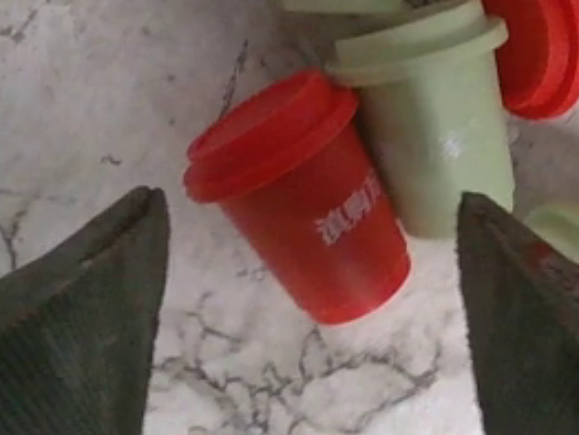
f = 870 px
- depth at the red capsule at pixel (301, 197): 155 millimeters.
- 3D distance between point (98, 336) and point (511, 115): 116 millimeters.
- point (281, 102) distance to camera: 153 millimeters.
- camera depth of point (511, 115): 193 millimeters.
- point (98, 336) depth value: 112 millimeters.
